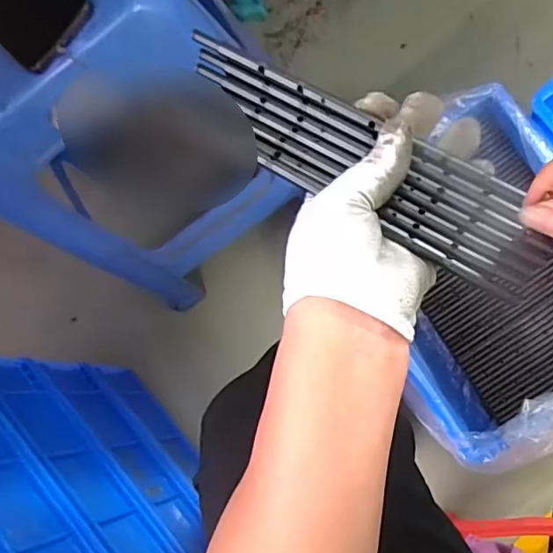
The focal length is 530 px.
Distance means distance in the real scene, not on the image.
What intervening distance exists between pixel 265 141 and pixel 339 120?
4.3 cm

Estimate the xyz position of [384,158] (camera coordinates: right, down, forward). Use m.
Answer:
(0.058, -0.059, 0.278)

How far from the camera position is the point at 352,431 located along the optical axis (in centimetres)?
25.4

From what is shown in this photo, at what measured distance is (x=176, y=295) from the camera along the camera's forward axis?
84.7 centimetres

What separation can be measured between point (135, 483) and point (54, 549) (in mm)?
160

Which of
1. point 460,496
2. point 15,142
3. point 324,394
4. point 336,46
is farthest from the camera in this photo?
point 336,46

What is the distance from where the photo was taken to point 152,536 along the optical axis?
60.0 cm

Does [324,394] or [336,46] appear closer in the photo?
[324,394]

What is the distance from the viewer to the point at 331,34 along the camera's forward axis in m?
0.909

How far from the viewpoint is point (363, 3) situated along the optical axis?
2.926 ft

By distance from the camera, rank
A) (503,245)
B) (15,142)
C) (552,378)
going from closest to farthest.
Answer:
(503,245), (15,142), (552,378)

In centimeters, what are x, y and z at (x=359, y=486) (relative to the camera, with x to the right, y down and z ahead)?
(4.3, 10.8, 25.6)

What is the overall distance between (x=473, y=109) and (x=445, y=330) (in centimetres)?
29.3

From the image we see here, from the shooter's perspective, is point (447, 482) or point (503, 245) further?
point (447, 482)

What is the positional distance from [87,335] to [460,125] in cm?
81.5

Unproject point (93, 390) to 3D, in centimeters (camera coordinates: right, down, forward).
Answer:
(-24.0, 16.3, 77.1)

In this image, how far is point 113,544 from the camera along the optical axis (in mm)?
561

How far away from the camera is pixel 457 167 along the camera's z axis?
285 mm

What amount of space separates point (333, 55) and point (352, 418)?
0.782 meters

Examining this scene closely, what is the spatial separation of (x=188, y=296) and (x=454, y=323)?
1.329 feet

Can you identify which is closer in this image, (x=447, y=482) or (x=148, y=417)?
(x=447, y=482)

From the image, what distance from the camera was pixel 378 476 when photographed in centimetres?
26.5

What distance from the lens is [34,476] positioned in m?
0.570
